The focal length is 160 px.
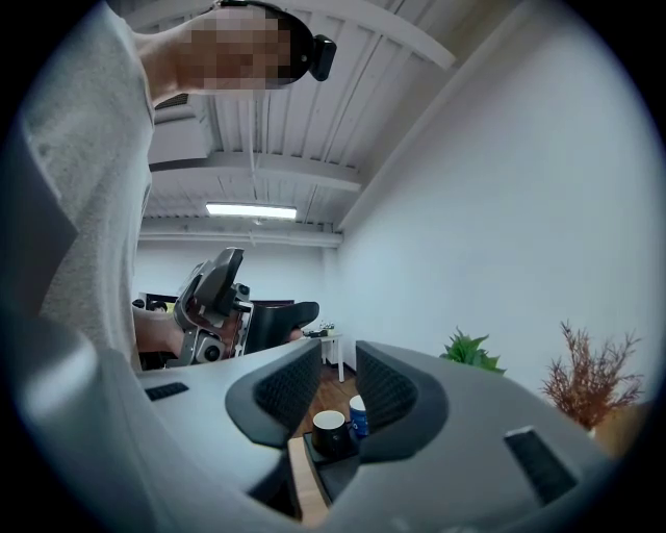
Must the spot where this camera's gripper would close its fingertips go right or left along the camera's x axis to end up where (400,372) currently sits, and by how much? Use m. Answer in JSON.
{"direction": "right", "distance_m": 0.040}

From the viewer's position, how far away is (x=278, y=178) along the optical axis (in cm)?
172.9

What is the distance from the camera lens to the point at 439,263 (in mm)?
1076

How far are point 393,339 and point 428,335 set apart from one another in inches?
18.63

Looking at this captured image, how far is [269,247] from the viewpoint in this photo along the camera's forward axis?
10.885ft

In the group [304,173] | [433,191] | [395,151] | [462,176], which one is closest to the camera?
[462,176]

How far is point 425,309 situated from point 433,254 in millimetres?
467

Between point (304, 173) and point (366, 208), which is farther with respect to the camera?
point (366, 208)

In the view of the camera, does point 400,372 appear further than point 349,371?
No

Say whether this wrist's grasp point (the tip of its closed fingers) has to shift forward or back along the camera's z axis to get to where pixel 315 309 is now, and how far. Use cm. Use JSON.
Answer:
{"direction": "forward", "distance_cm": 10.6}

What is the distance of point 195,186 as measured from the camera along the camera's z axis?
1.840 meters

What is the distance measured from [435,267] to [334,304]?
2.339m

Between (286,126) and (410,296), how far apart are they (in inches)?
85.29

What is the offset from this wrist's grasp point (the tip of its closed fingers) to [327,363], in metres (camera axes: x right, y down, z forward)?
(-0.121, 1.941, 2.756)

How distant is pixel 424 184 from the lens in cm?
116.3

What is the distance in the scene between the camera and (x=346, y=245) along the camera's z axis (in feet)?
9.191

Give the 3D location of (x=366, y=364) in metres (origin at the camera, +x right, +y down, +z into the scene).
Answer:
(0.022, 0.067, 0.093)

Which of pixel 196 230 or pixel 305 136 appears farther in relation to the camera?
pixel 196 230

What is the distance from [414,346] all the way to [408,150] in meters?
1.888

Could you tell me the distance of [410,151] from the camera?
1238 mm

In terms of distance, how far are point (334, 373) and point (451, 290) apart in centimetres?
237.4

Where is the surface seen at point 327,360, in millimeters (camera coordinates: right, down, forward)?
(-129, 1950, 2909)

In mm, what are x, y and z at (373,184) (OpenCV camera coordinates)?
(482, -982, 1771)

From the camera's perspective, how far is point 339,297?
117.31 inches

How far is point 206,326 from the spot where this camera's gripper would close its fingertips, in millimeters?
189

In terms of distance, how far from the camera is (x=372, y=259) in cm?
200.7

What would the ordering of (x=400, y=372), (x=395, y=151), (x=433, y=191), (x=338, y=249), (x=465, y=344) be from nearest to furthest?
(x=400, y=372), (x=465, y=344), (x=433, y=191), (x=395, y=151), (x=338, y=249)
